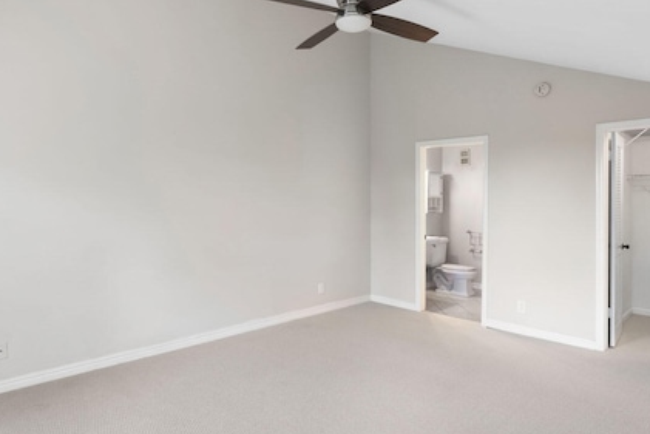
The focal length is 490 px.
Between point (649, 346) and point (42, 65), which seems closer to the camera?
point (42, 65)

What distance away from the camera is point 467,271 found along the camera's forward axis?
21.1 ft

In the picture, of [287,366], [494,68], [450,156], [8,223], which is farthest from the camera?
[450,156]

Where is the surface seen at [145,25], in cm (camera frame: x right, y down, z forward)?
(-149, -159, 392)

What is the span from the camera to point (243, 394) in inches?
133

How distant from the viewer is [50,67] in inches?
135

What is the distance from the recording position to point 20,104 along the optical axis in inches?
130

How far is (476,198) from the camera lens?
698cm

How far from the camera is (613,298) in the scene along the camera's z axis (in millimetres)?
4388

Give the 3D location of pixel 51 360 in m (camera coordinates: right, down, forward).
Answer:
(-1.99, 1.04, 3.55)

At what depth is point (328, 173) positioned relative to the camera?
5.47 m

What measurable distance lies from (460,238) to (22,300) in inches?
218

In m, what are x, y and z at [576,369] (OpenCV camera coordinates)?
(1.93, 1.17, 3.87)

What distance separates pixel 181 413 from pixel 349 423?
105 cm

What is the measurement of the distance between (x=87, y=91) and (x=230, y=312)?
7.57 feet

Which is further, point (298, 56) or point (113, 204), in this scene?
point (298, 56)

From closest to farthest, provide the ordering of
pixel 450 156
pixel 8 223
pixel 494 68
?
pixel 8 223 < pixel 494 68 < pixel 450 156

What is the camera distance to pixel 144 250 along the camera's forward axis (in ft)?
13.1

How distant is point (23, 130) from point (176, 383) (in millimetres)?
2084

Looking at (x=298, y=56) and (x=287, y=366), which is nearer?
(x=287, y=366)

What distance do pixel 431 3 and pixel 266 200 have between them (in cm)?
251

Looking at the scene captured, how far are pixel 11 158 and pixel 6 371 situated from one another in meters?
1.47

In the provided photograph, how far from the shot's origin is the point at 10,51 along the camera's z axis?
323 centimetres
